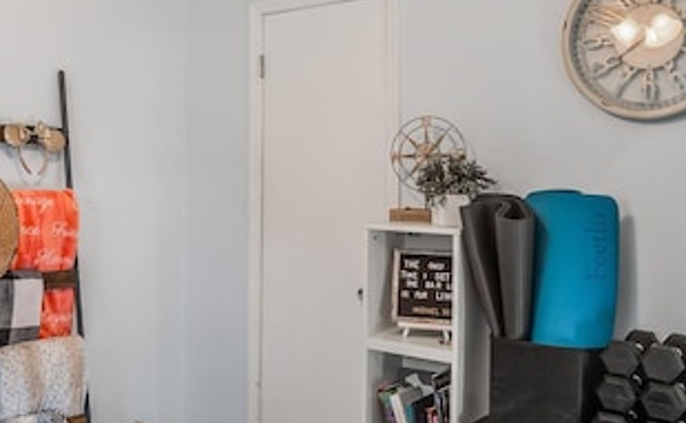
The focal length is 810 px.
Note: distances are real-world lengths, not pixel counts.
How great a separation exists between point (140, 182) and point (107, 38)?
65 centimetres

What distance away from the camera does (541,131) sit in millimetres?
2895

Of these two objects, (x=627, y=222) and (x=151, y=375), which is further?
(x=151, y=375)

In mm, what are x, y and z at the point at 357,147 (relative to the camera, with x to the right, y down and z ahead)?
(46, -251, 3277)

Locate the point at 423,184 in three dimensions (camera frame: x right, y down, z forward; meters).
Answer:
(0.26, -0.09, 2.87)

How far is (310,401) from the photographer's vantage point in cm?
344

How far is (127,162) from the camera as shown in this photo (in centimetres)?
355

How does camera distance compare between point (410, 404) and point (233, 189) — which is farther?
point (233, 189)

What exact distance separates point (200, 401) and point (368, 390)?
4.01ft

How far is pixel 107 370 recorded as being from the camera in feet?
11.4

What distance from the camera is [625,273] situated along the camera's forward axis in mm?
2744

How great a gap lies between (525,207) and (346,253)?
3.18ft

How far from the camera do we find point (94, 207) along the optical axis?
3.41 meters

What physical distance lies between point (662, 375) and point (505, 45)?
1215 millimetres

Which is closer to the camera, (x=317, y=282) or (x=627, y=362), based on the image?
(x=627, y=362)

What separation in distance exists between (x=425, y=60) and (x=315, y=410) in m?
1.48

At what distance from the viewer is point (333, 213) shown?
11.0ft

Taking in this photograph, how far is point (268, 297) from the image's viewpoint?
11.6ft

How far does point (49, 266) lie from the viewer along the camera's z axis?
9.84 ft

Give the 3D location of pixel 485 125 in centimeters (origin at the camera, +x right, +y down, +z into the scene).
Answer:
(48, -30, 300)

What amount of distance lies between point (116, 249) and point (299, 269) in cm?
83
